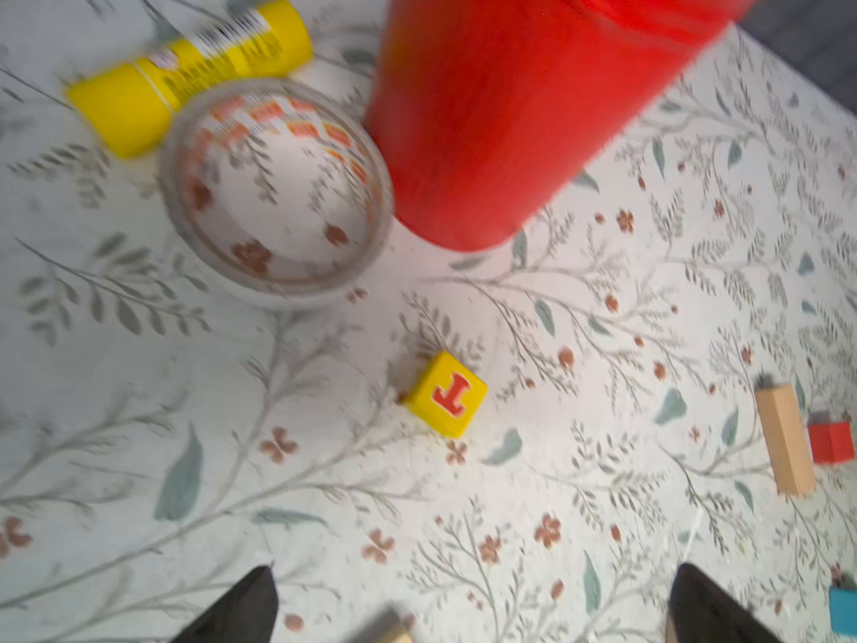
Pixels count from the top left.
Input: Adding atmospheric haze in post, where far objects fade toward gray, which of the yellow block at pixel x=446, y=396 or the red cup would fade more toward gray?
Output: The yellow block
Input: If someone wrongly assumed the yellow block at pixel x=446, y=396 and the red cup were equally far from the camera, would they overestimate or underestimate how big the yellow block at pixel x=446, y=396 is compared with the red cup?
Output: Underestimate
